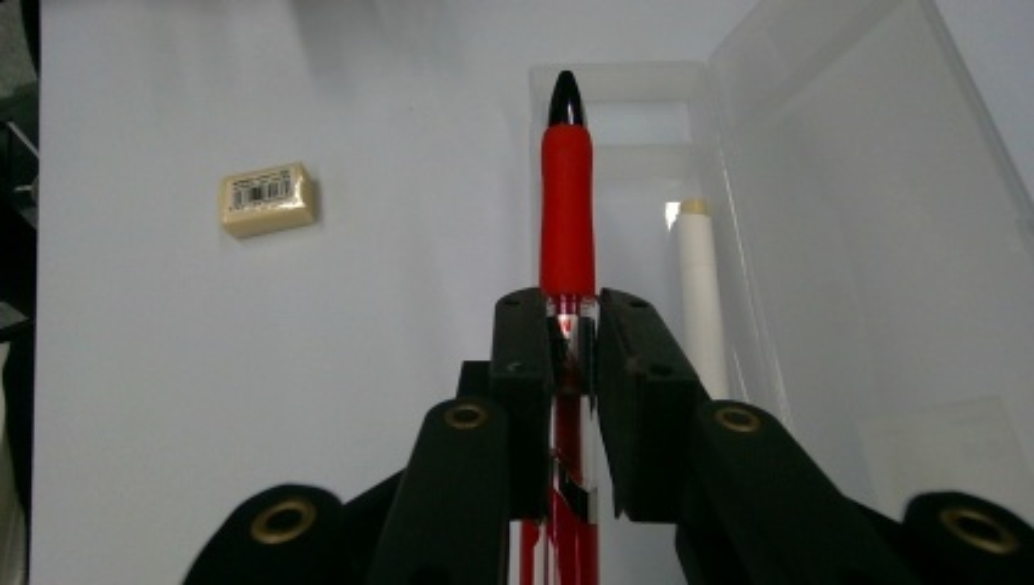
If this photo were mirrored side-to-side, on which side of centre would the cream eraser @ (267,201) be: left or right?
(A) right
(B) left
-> A
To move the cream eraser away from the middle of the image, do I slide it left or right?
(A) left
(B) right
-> A
